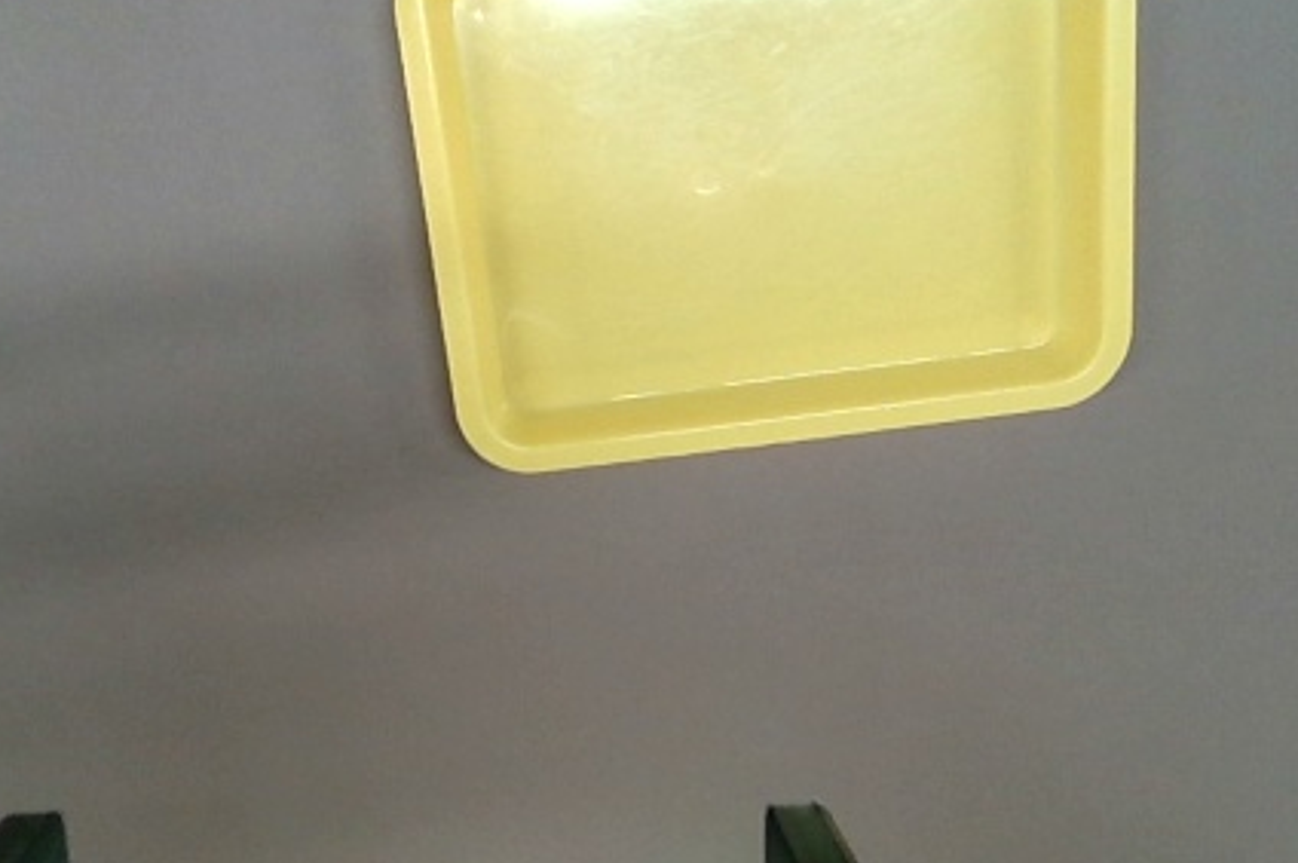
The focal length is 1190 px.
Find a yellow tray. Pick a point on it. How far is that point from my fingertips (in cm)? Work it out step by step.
Where the fingertips would meet: pixel (418, 831), depth ≈ 16.4 cm
Yellow tray: pixel (779, 148), depth ≈ 57.6 cm
Forward = object depth − fingertip depth = 57.6 − 16.4 = 41.2 cm
Right of the fingertips ≈ 14.8 cm
Down from the fingertips ≈ -18.2 cm
Distance = √(forward² + right² + down²) = √(41.2² + 14.8² + (-18.2)²) = 47.4 cm
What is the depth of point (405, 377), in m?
0.612
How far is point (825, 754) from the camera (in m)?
0.670
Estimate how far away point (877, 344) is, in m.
0.603
